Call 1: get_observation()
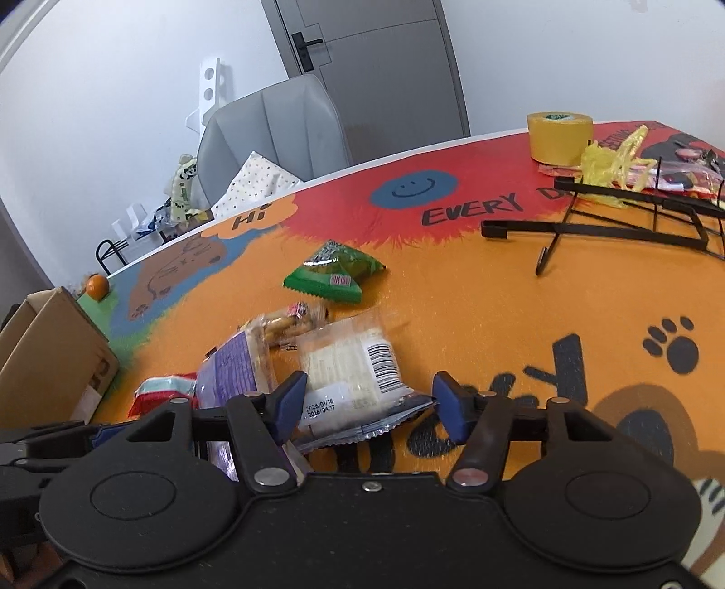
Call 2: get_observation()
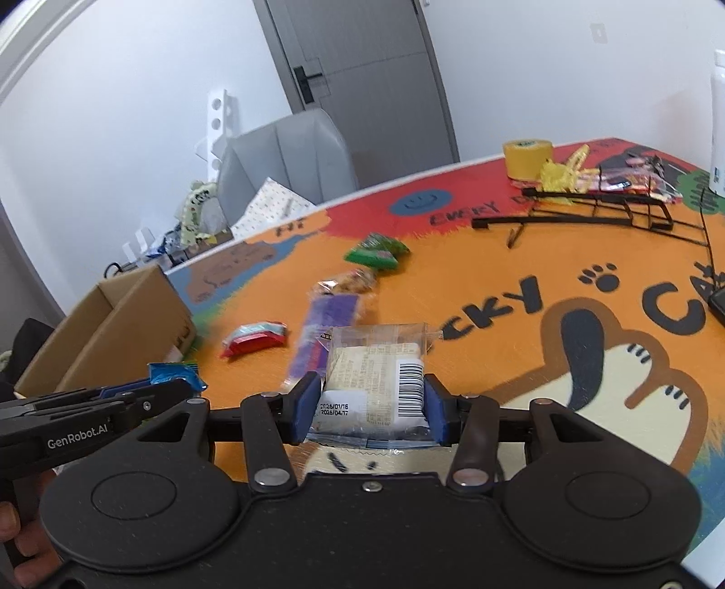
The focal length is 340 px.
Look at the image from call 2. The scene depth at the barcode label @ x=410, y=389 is 0.130 m.
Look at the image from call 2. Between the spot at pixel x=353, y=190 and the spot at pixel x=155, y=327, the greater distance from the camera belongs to the spot at pixel x=353, y=190.
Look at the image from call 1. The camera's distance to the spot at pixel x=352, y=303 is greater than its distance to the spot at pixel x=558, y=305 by 0.042 m.
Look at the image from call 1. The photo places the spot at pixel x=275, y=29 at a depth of 1.280 m.
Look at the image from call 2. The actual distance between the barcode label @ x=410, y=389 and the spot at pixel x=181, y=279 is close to 0.547 m.
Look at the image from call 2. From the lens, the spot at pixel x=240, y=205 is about 1.054 m away.
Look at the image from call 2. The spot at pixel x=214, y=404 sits 0.271 m from the camera.
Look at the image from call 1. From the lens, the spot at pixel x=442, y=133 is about 1.767 m away.
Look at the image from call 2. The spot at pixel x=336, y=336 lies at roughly 0.161 m from the camera.
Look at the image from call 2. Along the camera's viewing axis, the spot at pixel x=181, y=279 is 0.539 m out.
